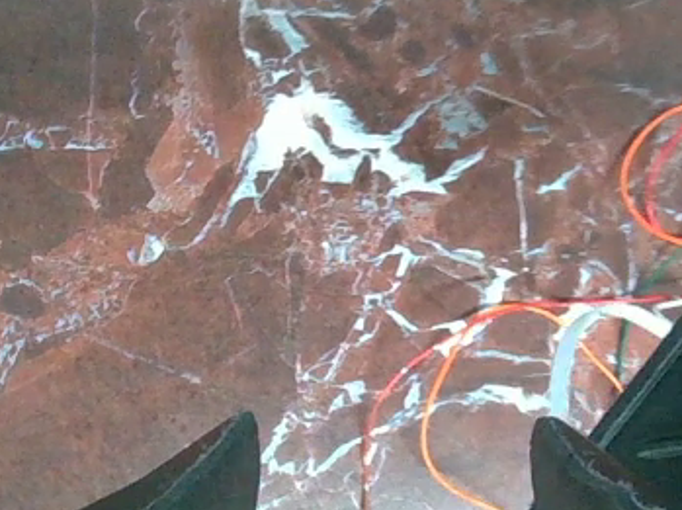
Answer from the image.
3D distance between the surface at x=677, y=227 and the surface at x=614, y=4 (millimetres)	94
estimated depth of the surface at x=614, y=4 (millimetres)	308
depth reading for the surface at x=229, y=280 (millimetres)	270
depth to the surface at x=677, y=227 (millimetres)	317
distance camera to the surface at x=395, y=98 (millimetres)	285
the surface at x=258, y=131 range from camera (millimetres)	272
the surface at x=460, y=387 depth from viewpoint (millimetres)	292
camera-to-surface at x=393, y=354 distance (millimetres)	285
